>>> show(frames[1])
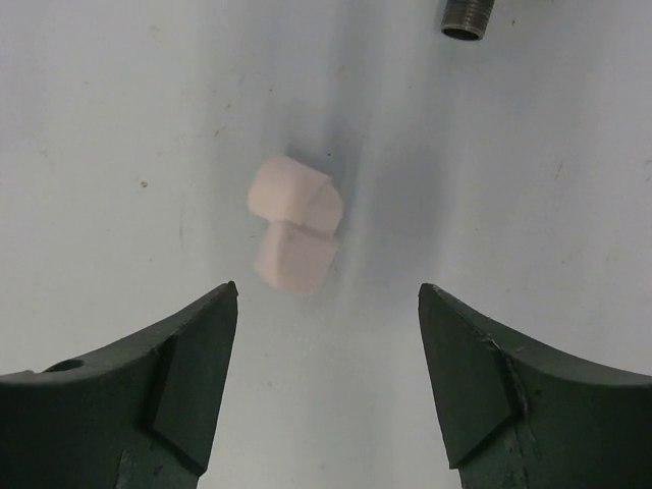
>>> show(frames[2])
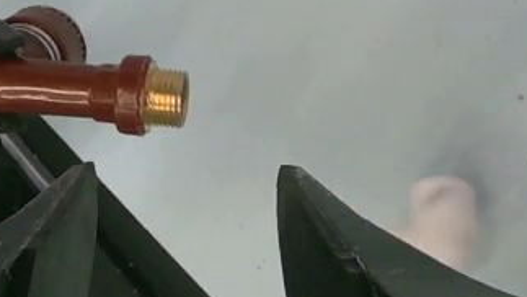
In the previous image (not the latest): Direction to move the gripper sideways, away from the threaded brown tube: left.
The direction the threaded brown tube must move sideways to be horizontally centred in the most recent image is right.
